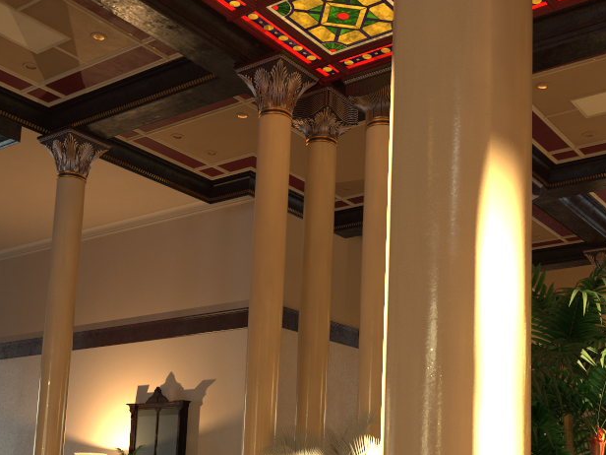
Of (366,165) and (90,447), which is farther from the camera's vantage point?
(90,447)

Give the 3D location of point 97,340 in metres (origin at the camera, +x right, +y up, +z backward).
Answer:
(-3.72, -2.08, -15.87)

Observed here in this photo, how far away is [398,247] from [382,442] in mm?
456

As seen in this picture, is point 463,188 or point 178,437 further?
point 178,437

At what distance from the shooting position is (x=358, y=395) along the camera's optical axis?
8701mm

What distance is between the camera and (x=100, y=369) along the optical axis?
15.6 m

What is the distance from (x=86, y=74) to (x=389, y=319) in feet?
30.6

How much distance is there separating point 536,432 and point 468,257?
0.55 metres

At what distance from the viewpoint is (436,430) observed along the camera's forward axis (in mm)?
1798

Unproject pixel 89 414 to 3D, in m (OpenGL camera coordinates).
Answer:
(-3.85, -3.39, -15.54)

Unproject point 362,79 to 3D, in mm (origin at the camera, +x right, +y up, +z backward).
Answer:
(636, 1569, -9625)

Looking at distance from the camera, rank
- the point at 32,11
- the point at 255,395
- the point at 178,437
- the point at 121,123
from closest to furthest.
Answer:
the point at 255,395
the point at 32,11
the point at 121,123
the point at 178,437

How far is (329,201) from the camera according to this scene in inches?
386

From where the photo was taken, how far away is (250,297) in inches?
349

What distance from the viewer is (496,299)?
6.18 feet

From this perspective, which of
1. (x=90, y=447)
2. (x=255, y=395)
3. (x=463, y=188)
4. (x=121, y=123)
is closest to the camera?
(x=463, y=188)

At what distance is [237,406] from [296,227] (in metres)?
3.06

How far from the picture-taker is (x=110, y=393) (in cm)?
1532

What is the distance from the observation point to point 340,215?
48.8ft

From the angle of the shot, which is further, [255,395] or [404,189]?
[255,395]

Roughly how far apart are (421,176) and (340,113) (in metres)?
8.09

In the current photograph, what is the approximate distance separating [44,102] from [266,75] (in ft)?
11.5

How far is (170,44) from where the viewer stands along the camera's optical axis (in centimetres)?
931
